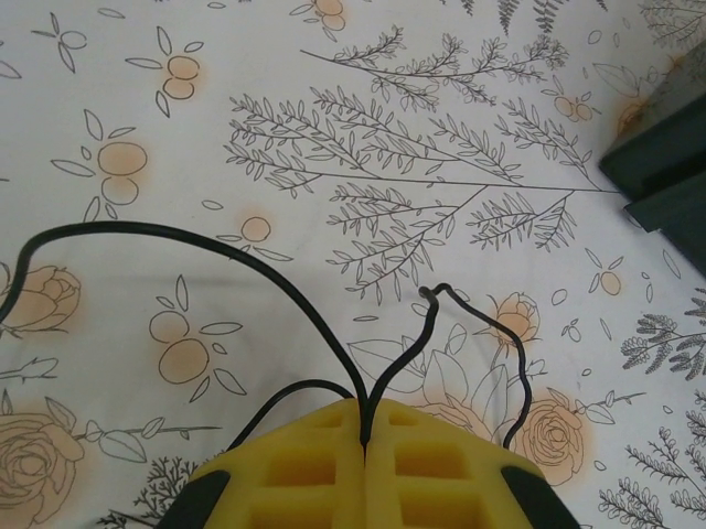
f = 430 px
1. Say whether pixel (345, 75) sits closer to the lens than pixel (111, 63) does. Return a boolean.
False
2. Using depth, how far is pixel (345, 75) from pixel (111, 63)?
Just about 7.5 cm.
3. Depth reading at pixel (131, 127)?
Estimated at 12.7 cm.
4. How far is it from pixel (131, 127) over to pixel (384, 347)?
About 10.0 cm.
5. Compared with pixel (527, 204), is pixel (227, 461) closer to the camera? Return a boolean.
True
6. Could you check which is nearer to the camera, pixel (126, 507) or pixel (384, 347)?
The closer one is pixel (126, 507).
